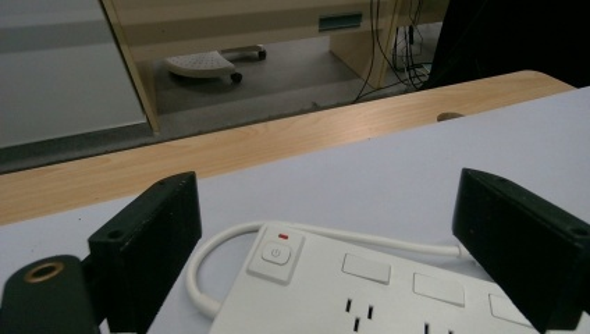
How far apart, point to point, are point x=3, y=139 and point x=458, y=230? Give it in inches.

Straight line: 63.8 inches.

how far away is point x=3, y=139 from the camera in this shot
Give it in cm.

It's 117.9 centimetres away.

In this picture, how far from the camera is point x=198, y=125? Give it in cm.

Roughly 144.4 centimetres.

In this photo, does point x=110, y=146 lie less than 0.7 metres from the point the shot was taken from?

no

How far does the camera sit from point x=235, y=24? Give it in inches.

Close to 48.6 inches.

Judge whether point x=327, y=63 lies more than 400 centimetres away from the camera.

no

